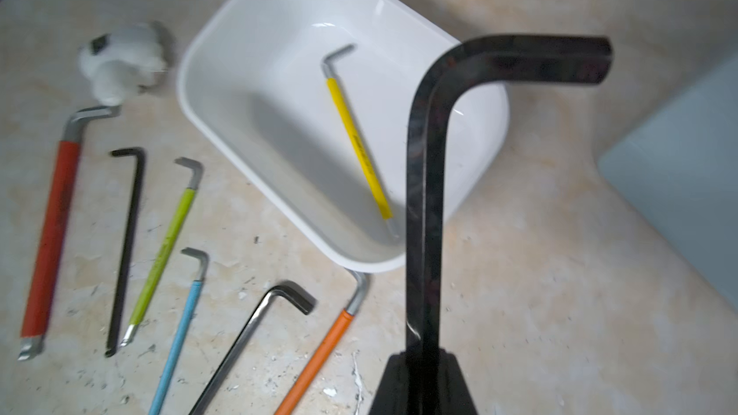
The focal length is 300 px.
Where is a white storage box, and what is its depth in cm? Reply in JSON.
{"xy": [261, 81], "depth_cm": 29.1}
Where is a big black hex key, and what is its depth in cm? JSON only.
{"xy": [428, 182], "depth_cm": 7.6}
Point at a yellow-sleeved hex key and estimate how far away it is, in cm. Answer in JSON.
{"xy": [359, 145], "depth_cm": 26.3}
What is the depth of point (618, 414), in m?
0.208
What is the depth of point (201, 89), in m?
0.245
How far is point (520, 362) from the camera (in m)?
0.222
